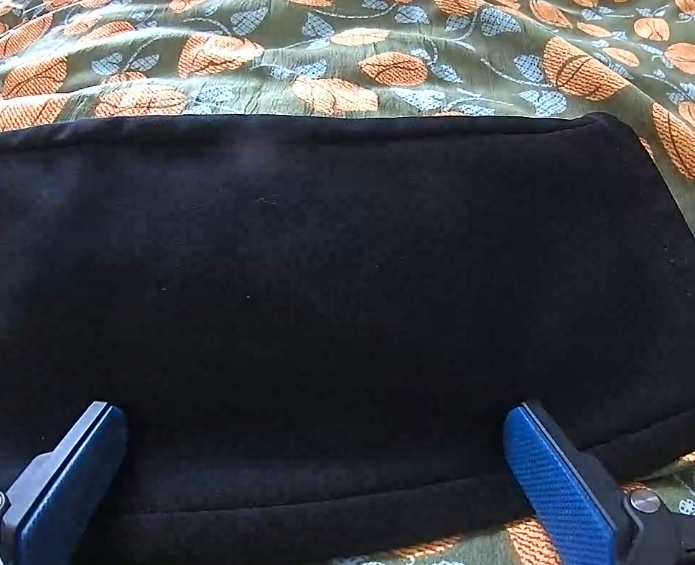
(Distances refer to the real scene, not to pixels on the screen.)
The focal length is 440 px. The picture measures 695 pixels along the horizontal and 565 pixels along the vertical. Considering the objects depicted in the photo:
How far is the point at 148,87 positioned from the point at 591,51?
25.8 centimetres

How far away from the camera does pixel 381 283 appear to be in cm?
11.8

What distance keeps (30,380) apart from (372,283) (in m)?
0.099

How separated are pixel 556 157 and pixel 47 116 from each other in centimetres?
21.2

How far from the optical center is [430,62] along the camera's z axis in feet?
0.606

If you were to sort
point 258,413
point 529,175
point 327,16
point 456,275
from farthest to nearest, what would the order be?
point 327,16 > point 529,175 > point 456,275 > point 258,413

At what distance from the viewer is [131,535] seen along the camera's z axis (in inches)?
3.15

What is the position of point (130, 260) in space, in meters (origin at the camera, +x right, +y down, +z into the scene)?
(-0.062, -0.006, 0.116)

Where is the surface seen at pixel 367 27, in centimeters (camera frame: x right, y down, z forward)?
(1.3, -13.4, 20.7)

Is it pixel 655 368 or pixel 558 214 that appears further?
pixel 558 214

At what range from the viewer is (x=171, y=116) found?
15.3 centimetres

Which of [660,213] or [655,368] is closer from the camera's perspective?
[655,368]

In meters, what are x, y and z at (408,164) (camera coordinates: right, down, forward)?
(0.020, -0.039, 0.143)

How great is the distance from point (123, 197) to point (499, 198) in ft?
0.401

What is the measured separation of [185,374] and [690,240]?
0.174m

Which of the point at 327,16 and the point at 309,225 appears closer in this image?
the point at 309,225

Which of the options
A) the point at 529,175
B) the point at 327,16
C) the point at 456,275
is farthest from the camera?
the point at 327,16

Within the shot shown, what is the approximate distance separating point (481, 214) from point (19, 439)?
149mm

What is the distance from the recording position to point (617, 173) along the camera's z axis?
5.66 inches

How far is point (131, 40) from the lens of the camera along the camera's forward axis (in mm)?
199

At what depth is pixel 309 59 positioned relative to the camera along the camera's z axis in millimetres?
190

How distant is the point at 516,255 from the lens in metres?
0.126

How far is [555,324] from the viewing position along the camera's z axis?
0.117 m
